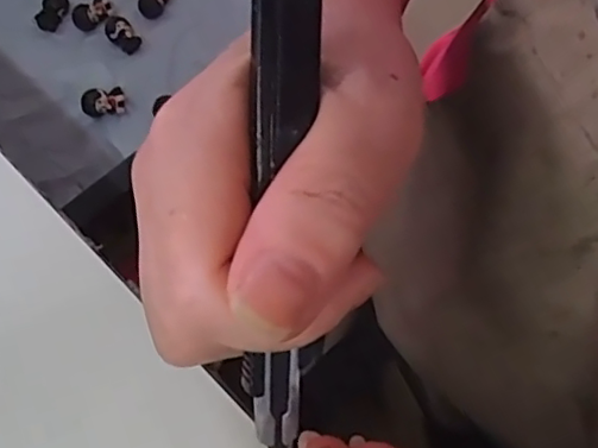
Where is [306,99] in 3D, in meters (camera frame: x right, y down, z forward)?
(0.001, -0.028, 0.153)

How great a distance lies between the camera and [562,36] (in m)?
0.20

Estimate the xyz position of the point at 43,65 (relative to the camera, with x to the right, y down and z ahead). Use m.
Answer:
(-0.243, -0.150, 0.627)

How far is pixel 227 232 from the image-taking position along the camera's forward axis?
0.14 meters

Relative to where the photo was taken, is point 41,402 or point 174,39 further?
point 174,39

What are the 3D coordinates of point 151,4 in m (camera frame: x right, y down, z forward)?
(-0.144, -0.214, 0.653)

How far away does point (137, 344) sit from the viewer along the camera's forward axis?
234 mm

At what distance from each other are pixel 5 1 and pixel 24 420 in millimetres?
564

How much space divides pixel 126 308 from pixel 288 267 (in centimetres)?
12.2

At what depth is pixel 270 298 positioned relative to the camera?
130 millimetres

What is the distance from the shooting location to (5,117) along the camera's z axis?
59.3cm

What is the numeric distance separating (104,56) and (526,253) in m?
0.51

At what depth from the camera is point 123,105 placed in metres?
0.61

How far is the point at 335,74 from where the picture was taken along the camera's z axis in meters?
0.16

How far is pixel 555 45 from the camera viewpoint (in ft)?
0.67

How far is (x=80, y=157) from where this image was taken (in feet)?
1.95

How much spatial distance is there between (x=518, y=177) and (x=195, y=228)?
0.12m

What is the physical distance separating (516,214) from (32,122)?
495mm

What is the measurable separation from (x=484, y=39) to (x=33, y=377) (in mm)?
185
